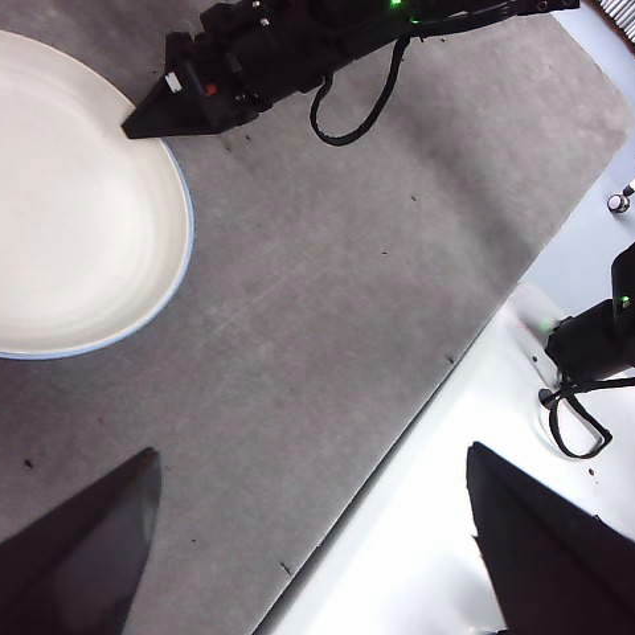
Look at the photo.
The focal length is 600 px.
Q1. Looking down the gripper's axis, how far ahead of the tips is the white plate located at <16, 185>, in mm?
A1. 252 mm.

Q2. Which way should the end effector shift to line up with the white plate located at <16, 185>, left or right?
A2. Left.

